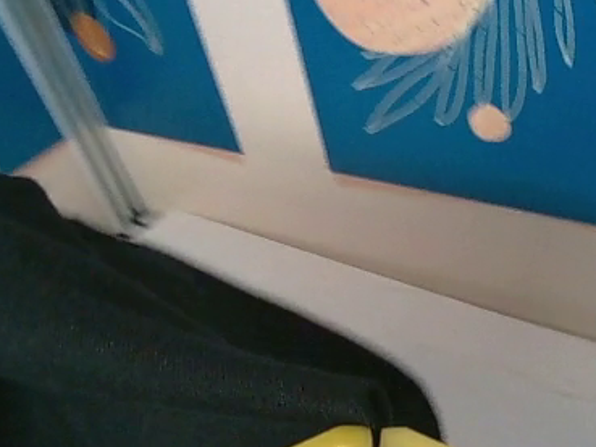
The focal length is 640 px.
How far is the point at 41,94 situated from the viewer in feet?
2.811

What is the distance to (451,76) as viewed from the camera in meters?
0.515

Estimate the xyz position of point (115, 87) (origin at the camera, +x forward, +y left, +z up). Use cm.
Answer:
(82.7, 22.6, 17.0)

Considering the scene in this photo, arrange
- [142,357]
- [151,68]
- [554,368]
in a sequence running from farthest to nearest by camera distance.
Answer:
1. [151,68]
2. [554,368]
3. [142,357]

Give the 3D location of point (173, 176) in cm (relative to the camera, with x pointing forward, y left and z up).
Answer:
(87.8, 16.4, 6.3)

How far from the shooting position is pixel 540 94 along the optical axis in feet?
1.558

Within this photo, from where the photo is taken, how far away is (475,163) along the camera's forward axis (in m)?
0.554

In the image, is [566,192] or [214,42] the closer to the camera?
[566,192]

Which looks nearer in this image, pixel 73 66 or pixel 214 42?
pixel 214 42

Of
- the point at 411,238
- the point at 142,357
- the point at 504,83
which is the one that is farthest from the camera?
the point at 411,238

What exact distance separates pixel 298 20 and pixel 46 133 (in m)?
0.448

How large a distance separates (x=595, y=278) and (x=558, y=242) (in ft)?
0.156

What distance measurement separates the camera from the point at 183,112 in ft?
2.533

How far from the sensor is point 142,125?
2.767 feet

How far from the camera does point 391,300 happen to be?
0.684 metres

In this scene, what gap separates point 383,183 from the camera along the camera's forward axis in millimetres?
640

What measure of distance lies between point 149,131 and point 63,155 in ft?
0.464

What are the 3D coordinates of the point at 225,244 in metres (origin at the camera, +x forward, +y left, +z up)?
(0.835, 0.091, -0.027)

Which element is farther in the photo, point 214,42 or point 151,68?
point 151,68

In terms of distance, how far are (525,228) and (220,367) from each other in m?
0.500

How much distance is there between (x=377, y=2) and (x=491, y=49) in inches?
4.06

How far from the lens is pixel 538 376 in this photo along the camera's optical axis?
561 mm

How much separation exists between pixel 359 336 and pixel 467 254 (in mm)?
140
